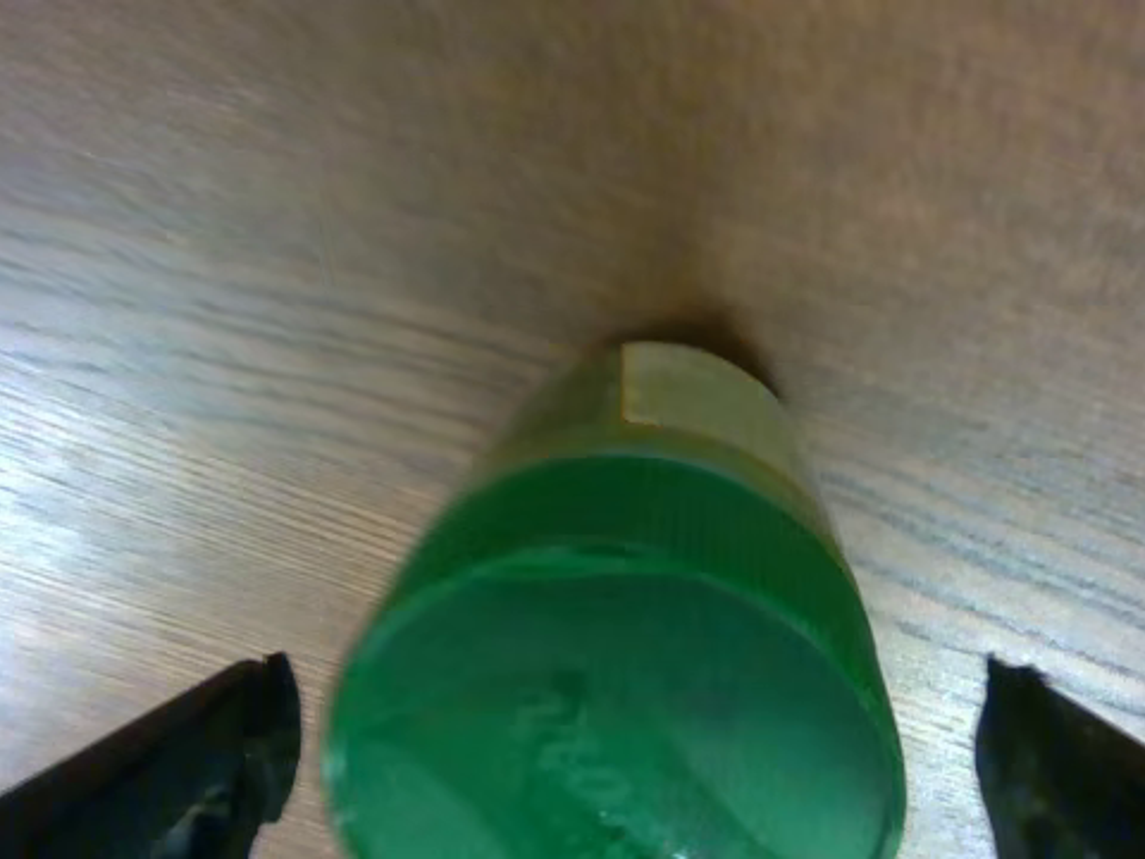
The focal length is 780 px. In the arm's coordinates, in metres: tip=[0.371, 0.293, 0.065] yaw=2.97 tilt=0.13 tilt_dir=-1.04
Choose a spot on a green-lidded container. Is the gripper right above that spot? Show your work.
Green-lidded container: pixel (611, 700)
Going straight down, the gripper lands at: (616, 712)
Gap right in the picture ≈ 0.001 m
Gap up in the picture ≈ 0.012 m
Picture right, in the arm's axes = (cos(yaw), sin(yaw)) = (cos(2.97), sin(2.97)) = (-0.985, 0.171)
Picture up, in the arm's axes = (-sin(yaw), cos(yaw)) = (-0.171, -0.985)
Move = gap right * picture right + gap up * picture up = 0.001 * (-0.985, 0.171) + 0.012 * (-0.171, -0.985) = (-0.003, -0.012) m
Target = tip + move = (0.371, 0.293) + (-0.003, -0.012) = (0.368, 0.281) m
Length of the move = sqrt((-0.003)^2 + (-0.012)^2) = 0.012 m
Lined up (within 0.02 m)? 0.012 < 0.02, so yes
